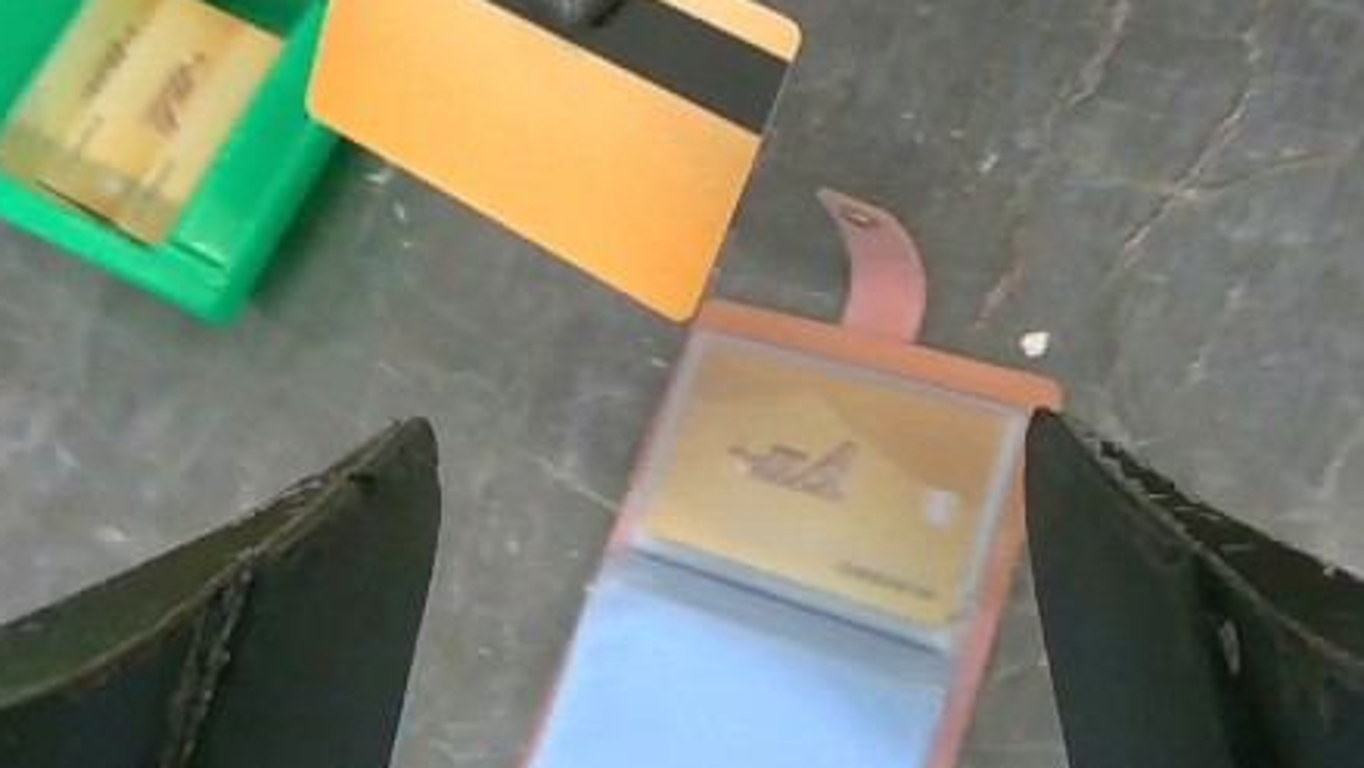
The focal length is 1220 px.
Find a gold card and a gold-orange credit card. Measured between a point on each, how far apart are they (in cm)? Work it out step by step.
Gold card: at (840, 480), depth ≈ 31.3 cm
Gold-orange credit card: at (607, 138), depth ≈ 20.0 cm
Offset across the image ≈ 8.7 cm
Depth offset = 31.3 - 20.0 = 11.3 cm
Total distance = sqrt(offset across the image^2 + depth offset^2) = sqrt(8.7^2 + 11.3^2) = 14.3 cm
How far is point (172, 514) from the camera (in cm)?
38.5
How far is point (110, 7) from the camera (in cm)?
46.5
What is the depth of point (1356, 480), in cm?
28.1
